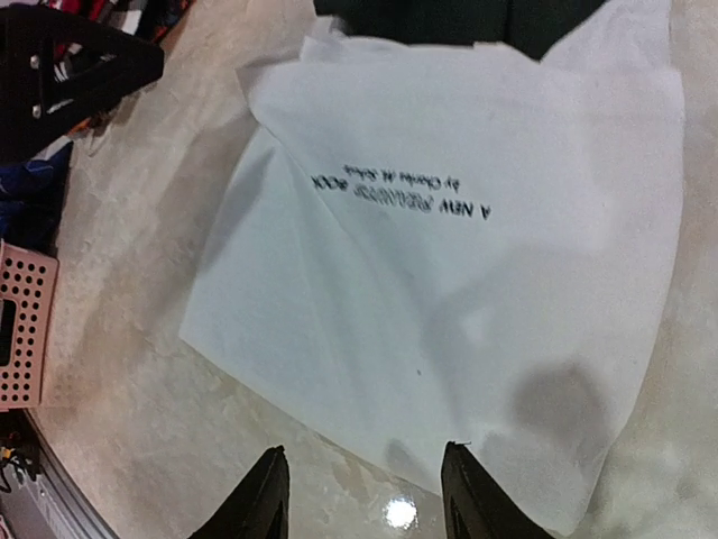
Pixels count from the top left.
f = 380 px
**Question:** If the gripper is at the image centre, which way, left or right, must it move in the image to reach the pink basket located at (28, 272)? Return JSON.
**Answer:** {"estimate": "left"}

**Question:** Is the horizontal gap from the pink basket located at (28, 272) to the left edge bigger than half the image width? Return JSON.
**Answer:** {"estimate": "no"}

